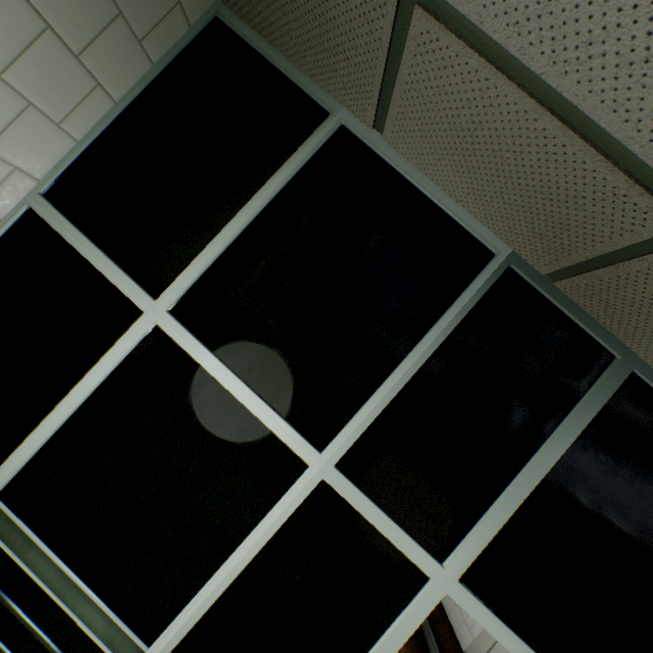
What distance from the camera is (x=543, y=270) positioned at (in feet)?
4.65

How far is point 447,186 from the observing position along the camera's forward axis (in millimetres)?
1427

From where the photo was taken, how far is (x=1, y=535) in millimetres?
1408

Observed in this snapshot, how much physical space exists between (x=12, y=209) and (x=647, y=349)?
2.82 metres

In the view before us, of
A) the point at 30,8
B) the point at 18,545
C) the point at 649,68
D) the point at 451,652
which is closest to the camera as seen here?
the point at 649,68

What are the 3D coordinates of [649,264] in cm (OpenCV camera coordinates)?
(102, -19, 103)

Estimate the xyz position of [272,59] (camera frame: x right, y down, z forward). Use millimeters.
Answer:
(-250, -1245, 1523)

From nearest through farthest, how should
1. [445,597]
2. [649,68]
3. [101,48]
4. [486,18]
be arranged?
[649,68]
[486,18]
[101,48]
[445,597]

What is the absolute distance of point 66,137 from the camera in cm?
145

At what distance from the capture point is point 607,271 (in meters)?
1.17

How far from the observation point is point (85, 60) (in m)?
1.30

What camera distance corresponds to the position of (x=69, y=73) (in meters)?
1.30

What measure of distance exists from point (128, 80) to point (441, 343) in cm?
185

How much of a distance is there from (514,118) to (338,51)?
74cm

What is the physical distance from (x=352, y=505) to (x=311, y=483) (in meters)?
0.20

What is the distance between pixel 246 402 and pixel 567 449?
141 centimetres

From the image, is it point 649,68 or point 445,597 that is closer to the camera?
point 649,68

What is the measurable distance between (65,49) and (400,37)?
124 cm

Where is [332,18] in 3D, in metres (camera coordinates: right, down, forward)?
(0.02, -1.09, 1.15)

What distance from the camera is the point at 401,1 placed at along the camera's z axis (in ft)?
3.10

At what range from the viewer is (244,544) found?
4.53 ft

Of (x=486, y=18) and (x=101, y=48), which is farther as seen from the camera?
(x=101, y=48)

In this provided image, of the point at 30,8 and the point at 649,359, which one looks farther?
the point at 649,359
